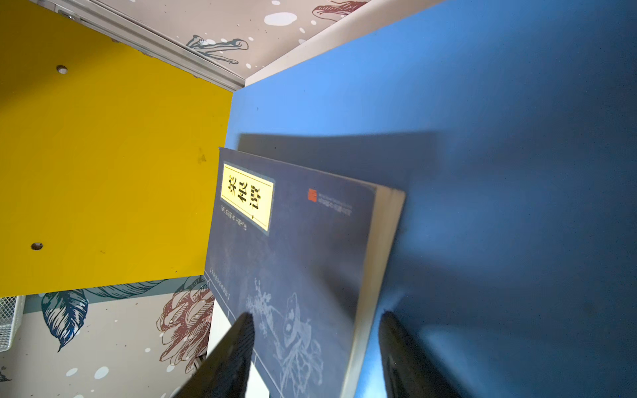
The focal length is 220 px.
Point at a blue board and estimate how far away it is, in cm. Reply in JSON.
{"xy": [476, 106], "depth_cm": 8.1}
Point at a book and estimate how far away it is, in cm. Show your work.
Location: (304, 226)
Edge pixels: (263, 379), (313, 169)
Apparent size = √((313 - 263)² + (379 - 169)²) = 216 px
Actual size ≈ 12.0 cm
Distance from the camera = focal length × actual size / apparent size = 220 × 12.0 / 216 = 12.2 cm
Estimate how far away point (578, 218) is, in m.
0.062
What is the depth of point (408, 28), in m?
0.104
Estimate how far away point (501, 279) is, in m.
0.072
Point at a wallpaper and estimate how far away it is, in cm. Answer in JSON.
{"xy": [242, 33], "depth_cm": 44.9}
